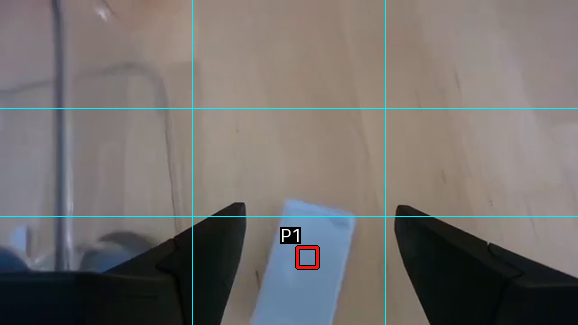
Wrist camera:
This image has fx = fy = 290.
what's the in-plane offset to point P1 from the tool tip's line Left: 0.3 cm, then down: 2.9 cm.
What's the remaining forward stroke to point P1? 1.4 cm.
